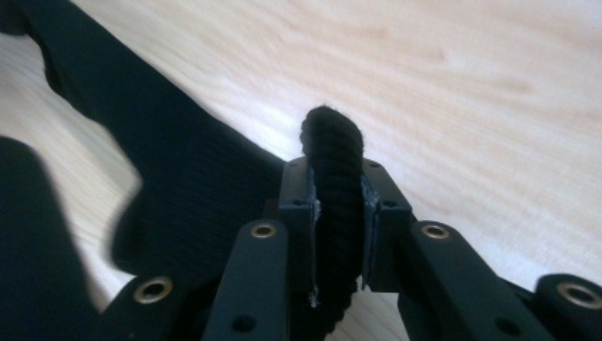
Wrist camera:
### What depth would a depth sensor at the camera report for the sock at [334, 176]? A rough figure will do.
87 millimetres.

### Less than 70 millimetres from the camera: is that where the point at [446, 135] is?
No.

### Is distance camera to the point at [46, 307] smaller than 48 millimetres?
No.

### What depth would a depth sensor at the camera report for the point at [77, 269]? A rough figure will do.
132 millimetres.

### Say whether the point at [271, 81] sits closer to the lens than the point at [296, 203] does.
No.

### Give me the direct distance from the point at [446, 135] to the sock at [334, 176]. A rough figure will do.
106 millimetres.

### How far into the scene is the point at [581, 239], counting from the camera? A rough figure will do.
132 millimetres.

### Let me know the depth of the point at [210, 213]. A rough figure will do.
138 millimetres.

